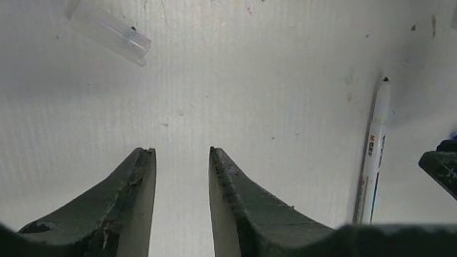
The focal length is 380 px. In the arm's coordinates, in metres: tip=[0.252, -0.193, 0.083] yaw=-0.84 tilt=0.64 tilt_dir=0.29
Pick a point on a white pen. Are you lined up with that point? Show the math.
White pen: at (367, 187)
Where the gripper would land, going straight down: (145, 107)
Gap right in the image ≈ 0.164 m
Gap up in the image ≈ -0.076 m
Image right, in the arm's axes = (cos(yaw), sin(yaw)) = (cos(-0.84), sin(-0.84)) = (0.667, -0.745)
Image up, in the arm's axes = (-sin(yaw), cos(yaw)) = (0.745, 0.667)
Move = gap right × image right + gap up × image up = 0.164 × (0.667, -0.745) + (-0.076) × (0.745, 0.667) = (0.053, -0.173) m
New position = tip + move = (0.252, -0.193) + (0.053, -0.173) = (0.305, -0.366) m
Distance to move = √(0.053² + (-0.173)²) = 0.181 m
Lined up (within 0.02 m)? 0.181 ≥ 0.02, so no
